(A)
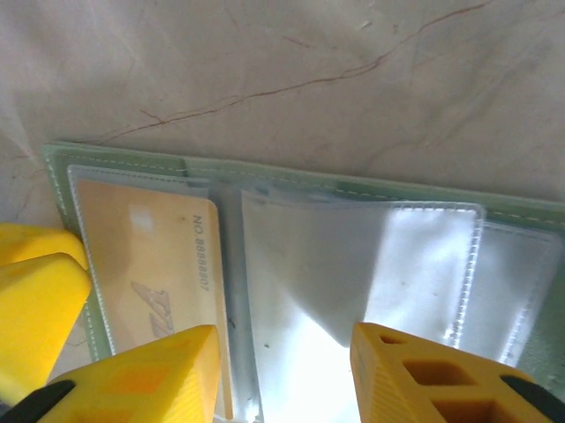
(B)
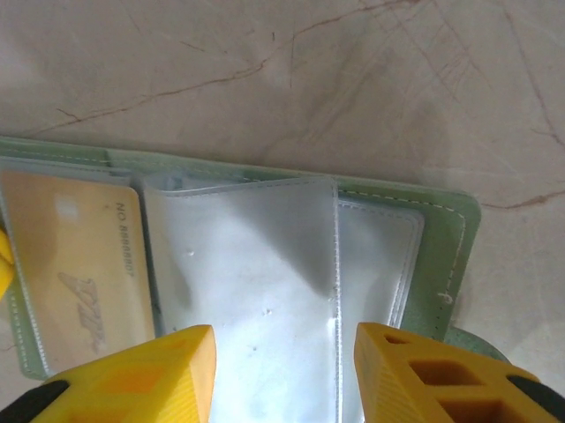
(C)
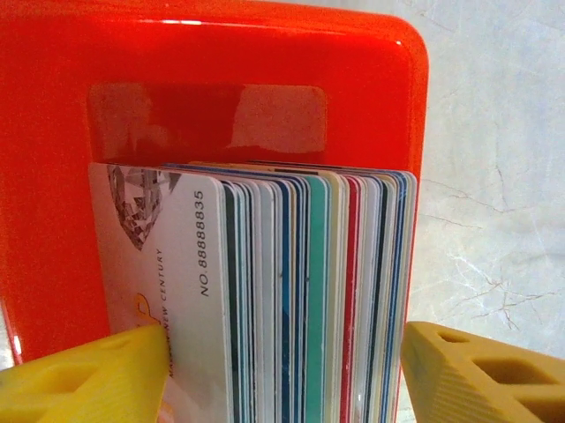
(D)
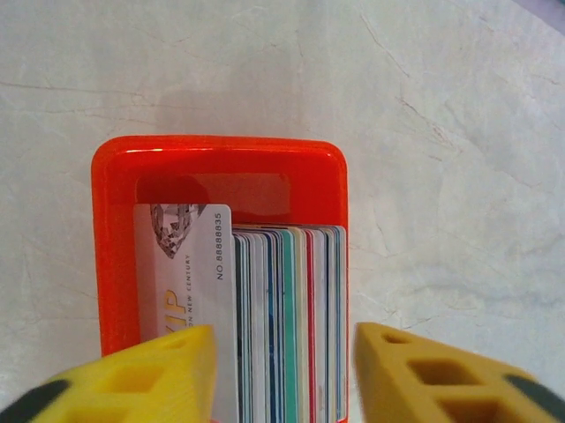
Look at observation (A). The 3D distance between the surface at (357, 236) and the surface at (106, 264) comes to 9.1 centimeters.
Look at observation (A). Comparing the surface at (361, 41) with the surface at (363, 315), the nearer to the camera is the surface at (361, 41).
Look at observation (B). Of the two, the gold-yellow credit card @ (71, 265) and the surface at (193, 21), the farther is the gold-yellow credit card @ (71, 265).
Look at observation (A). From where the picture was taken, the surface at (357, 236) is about 8.7 centimeters away.
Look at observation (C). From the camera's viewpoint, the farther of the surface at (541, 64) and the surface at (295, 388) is the surface at (541, 64).
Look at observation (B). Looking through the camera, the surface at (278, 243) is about 9.3 centimeters away.
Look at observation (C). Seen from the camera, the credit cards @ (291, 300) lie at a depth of 7.8 centimeters.
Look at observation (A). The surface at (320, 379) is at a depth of 10.9 centimeters.
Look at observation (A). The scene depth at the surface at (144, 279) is 11.8 centimeters.
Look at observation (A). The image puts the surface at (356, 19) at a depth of 7.2 centimeters.
